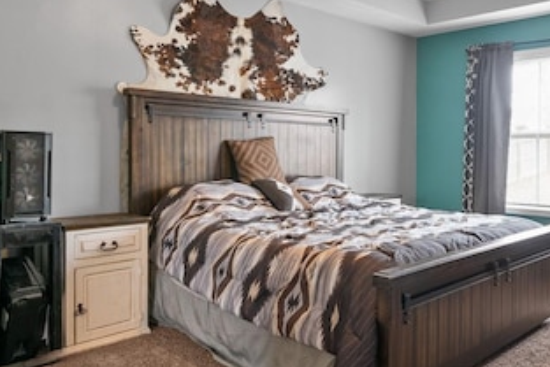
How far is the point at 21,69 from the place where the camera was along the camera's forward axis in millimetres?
3403

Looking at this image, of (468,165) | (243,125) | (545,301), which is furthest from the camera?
(468,165)

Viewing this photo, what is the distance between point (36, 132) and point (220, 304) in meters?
1.42

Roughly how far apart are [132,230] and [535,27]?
412 centimetres

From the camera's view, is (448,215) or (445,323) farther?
(448,215)

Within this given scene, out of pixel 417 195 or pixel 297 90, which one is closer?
pixel 297 90

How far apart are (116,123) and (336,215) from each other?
64.8 inches

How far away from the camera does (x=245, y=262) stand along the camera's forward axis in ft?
9.25

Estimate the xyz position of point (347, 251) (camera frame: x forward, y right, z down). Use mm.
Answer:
(2410, 336, 309)

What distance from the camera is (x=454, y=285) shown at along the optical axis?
2501 millimetres

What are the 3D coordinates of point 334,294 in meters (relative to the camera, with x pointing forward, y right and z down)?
(2.33, 0.27, 0.48)

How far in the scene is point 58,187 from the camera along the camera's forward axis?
141 inches

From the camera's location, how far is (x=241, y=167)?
163 inches

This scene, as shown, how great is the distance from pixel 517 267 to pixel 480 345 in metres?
0.53

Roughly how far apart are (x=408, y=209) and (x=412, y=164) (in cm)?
220

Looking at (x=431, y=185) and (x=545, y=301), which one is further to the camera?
(x=431, y=185)

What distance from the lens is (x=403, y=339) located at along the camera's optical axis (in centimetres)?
222

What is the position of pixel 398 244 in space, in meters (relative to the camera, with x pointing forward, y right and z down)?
(2.46, 0.59, 0.29)

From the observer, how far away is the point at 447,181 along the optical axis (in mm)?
5703

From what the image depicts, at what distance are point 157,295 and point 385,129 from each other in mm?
3216

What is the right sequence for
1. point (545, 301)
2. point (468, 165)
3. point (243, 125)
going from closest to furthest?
1. point (545, 301)
2. point (243, 125)
3. point (468, 165)

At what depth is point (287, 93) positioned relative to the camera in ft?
15.5

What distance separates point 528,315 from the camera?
3.09m
